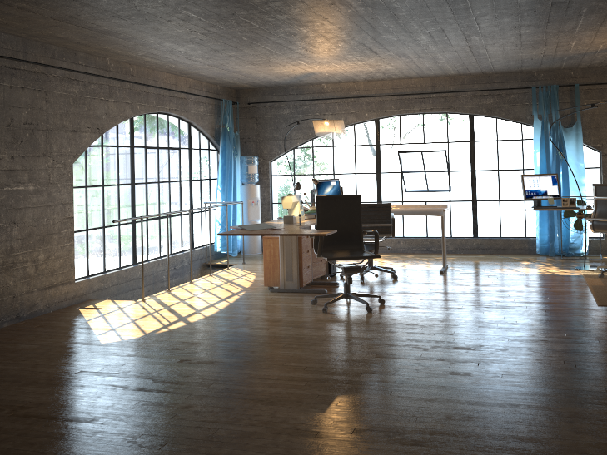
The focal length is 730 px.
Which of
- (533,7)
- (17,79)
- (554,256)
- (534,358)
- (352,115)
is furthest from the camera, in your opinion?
(352,115)

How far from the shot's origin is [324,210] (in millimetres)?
6944

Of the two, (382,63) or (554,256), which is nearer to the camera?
(382,63)

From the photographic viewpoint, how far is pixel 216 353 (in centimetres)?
528

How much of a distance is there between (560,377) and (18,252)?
14.9 feet

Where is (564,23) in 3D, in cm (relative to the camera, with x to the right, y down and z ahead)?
(235, -183, 649)

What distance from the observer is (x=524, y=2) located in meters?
5.56

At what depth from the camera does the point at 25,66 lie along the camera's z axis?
646 cm

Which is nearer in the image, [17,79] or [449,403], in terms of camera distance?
[449,403]

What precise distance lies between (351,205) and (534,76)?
4.45 meters

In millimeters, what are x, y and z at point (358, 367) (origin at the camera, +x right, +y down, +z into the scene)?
(350, 884, 4833)

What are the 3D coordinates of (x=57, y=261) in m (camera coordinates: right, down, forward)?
(-2.33, 0.32, 7.01)

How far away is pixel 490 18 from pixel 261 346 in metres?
3.34

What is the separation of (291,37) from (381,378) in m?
3.56

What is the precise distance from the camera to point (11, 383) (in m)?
4.67

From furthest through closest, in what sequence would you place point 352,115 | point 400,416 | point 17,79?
point 352,115 > point 17,79 > point 400,416

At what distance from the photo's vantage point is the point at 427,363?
4.89m

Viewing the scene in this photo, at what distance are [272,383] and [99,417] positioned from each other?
3.40 feet

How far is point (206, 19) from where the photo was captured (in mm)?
5845

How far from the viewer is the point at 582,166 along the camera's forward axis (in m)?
9.75

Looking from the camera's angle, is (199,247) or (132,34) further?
(199,247)

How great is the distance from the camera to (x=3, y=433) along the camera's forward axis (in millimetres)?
3793

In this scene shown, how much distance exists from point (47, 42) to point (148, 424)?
13.9 feet
